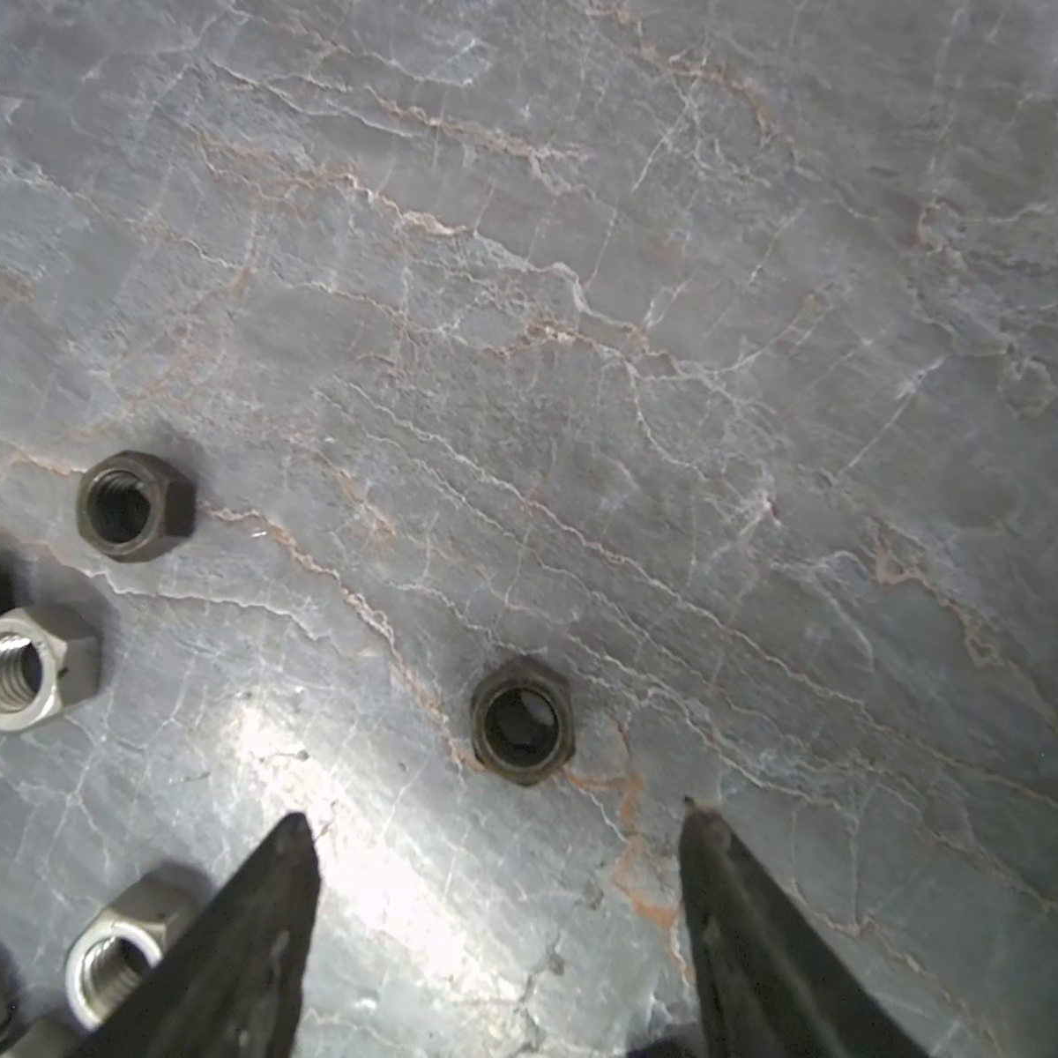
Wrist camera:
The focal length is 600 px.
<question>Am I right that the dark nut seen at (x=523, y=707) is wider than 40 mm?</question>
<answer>No</answer>
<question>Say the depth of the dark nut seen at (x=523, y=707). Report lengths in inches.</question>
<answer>Approximately 5.1 in</answer>
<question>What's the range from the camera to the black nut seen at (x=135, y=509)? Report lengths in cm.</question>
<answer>Approximately 13.6 cm</answer>
